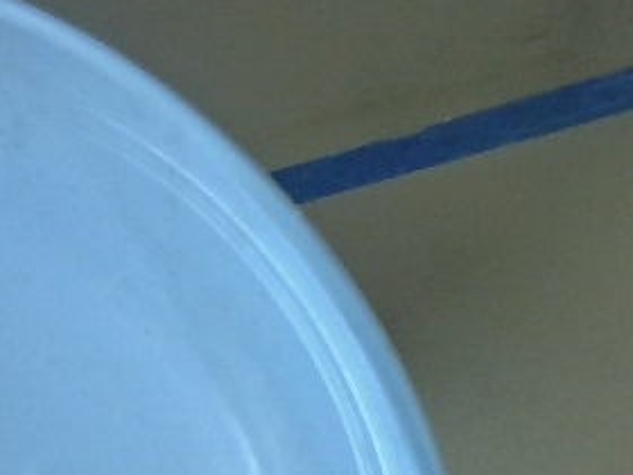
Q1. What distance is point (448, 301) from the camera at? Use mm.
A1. Roughly 266 millimetres from the viewpoint.

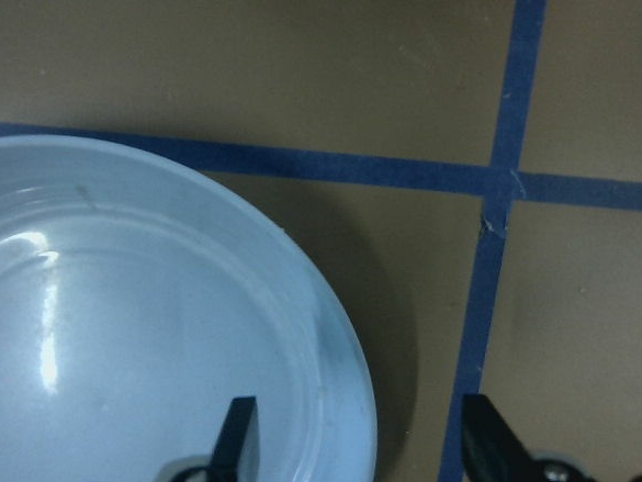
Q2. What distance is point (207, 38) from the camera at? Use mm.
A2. Roughly 165 millimetres from the viewpoint.

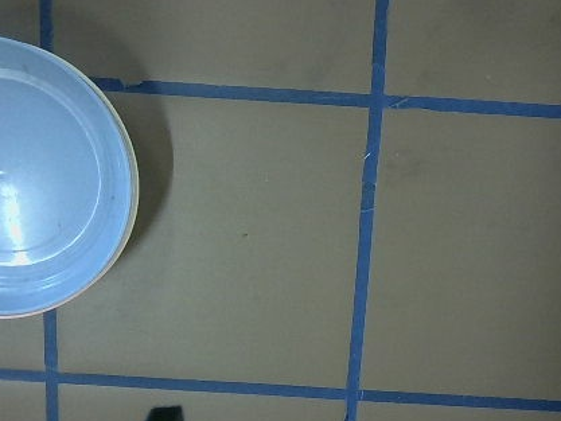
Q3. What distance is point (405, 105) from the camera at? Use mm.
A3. Roughly 463 millimetres from the viewpoint.

